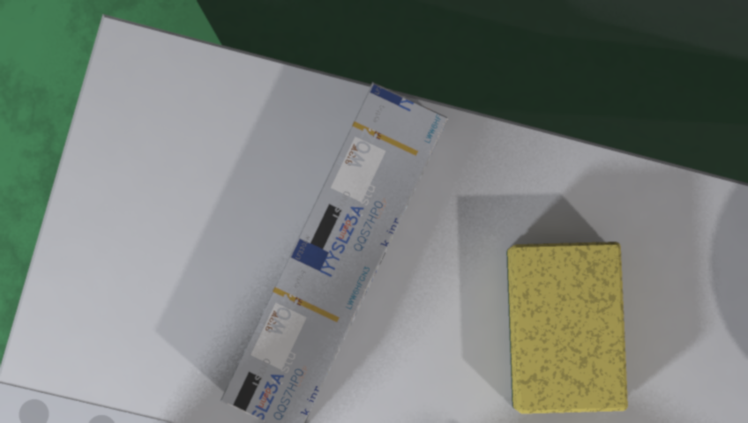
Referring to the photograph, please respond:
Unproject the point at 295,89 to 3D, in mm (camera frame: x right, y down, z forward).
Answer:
(-46, -71, 723)

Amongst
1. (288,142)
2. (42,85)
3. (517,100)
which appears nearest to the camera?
(288,142)

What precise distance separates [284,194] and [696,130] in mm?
433

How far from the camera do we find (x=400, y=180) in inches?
26.70

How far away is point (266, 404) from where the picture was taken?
668 millimetres

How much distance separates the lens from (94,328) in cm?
71.1

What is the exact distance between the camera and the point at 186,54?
2.378ft

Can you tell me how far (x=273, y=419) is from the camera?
26.27 inches

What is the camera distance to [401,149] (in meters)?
0.680

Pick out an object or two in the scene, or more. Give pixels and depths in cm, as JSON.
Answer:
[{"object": "sponge", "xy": [566, 327], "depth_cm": 67.9}]

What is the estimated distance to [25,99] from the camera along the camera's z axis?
5.162ft

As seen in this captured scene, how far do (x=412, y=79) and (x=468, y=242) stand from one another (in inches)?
16.52

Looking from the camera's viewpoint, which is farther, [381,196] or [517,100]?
[517,100]

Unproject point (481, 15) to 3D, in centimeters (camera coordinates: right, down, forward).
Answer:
(7.2, -13.2, 83.3)

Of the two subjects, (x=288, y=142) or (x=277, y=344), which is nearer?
(x=277, y=344)

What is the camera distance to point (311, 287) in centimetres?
67.3

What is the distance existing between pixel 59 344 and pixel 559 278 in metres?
0.286

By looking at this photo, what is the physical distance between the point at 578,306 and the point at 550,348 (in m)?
0.028
